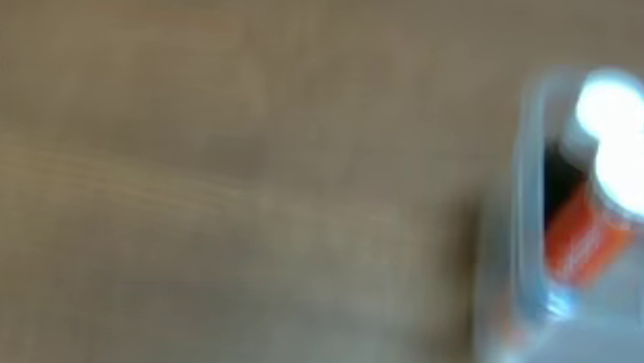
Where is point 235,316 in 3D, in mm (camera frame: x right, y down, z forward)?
(-46, 71, 348)

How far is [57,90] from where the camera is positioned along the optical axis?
0.419 meters

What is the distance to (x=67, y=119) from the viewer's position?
16.04 inches

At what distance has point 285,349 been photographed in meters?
0.342

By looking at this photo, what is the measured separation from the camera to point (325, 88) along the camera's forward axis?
0.450 m

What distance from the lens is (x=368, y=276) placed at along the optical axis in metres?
0.373

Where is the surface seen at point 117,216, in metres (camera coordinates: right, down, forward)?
(-0.116, 0.020, 0.372)

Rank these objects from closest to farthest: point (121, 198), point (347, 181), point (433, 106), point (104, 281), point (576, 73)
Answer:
point (104, 281) → point (121, 198) → point (347, 181) → point (433, 106) → point (576, 73)

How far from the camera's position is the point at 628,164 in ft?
0.840

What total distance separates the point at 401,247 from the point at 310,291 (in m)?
0.060

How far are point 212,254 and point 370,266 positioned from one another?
8.8 cm

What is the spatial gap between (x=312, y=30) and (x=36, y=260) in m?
0.245

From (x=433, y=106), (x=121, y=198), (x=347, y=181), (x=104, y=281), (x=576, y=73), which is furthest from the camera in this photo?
(x=576, y=73)

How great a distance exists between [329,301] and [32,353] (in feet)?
0.513

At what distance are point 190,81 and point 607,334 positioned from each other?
0.284 metres

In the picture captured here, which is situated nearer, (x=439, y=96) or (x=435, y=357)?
(x=435, y=357)

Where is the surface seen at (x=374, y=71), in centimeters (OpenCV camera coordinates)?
(3.3, -7.2, 46.5)

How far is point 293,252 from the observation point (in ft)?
1.234

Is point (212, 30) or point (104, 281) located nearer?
point (104, 281)

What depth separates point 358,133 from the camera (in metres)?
0.432

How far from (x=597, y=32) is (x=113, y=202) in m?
0.362

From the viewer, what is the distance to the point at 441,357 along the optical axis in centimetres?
35.2

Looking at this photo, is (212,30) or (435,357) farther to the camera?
(212,30)
